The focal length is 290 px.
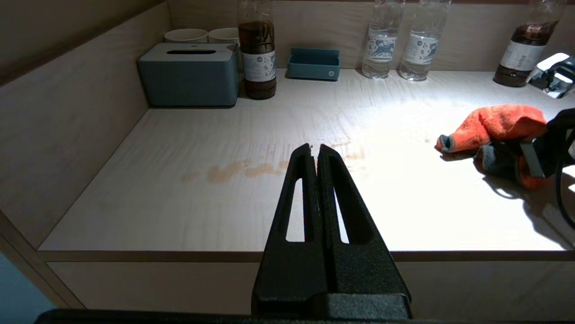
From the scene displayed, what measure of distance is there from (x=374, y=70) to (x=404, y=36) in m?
0.100

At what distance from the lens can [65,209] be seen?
0.345m

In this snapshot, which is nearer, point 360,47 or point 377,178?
point 377,178

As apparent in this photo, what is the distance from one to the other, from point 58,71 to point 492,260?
0.529m

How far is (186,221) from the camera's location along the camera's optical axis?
341mm

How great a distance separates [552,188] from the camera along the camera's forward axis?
392 millimetres

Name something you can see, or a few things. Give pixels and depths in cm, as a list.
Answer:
- cloth (493,125): 43.4 cm

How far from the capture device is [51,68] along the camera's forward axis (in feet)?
1.048

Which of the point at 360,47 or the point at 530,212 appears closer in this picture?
the point at 530,212

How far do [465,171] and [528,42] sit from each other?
40.1 cm

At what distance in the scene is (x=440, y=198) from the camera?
37.2 centimetres

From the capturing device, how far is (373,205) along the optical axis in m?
0.360

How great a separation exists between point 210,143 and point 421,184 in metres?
0.314

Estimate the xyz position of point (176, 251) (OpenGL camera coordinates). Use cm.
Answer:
(-11.8, -9.1, -31.0)

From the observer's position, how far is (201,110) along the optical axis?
542 millimetres

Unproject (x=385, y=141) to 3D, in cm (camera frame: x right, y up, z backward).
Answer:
(15.8, 3.9, -47.3)

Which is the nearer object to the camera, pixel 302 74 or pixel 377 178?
pixel 377 178

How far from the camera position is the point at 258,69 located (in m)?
0.537
